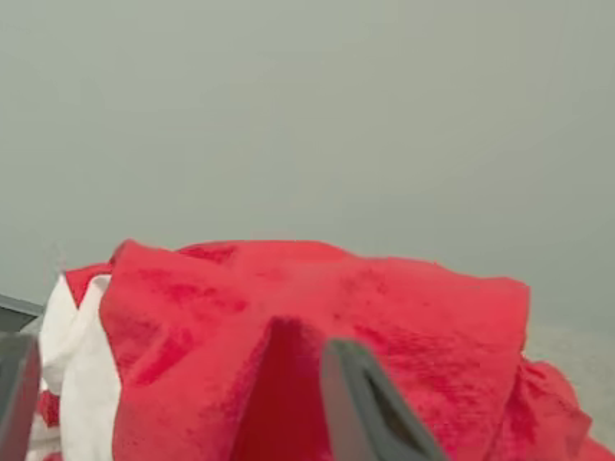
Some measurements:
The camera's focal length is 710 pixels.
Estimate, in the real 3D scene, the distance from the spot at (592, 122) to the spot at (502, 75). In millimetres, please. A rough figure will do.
91 mm

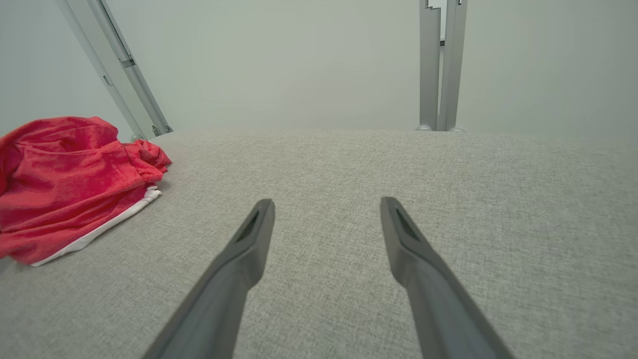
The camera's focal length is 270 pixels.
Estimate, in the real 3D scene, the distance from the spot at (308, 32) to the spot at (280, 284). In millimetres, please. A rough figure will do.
602 mm

